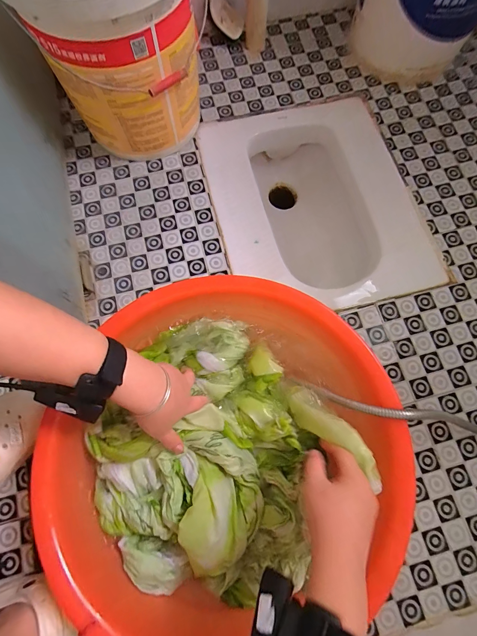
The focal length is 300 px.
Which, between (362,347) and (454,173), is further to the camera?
(454,173)

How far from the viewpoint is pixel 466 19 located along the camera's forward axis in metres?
0.60

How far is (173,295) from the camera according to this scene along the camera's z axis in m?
0.44

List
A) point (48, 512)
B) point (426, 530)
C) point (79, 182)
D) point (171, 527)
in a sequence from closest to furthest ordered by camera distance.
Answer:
point (48, 512)
point (171, 527)
point (426, 530)
point (79, 182)

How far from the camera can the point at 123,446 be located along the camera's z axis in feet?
1.32

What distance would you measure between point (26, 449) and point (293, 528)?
0.41 m

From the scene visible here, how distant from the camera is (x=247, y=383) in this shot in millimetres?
468

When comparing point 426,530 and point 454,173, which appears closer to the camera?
point 426,530

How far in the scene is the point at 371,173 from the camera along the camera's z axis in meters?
0.67

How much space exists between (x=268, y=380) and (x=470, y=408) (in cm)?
38.1

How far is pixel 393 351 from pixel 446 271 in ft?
0.68

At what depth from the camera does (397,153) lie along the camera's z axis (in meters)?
0.67

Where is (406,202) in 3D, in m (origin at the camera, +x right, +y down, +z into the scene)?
(0.365, -0.252, 0.647)

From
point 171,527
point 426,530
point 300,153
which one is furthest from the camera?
point 300,153

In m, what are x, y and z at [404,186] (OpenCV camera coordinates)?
(0.366, -0.289, 0.654)

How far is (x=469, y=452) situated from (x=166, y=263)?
651 mm

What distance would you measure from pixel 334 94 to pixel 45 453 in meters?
0.92

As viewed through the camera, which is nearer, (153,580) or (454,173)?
(153,580)

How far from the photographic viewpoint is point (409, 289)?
0.59 metres

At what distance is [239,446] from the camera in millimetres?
431

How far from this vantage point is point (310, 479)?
1.119ft

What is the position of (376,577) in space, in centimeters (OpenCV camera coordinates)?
(16.1, 30.2, 34.6)

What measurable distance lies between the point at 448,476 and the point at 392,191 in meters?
0.57
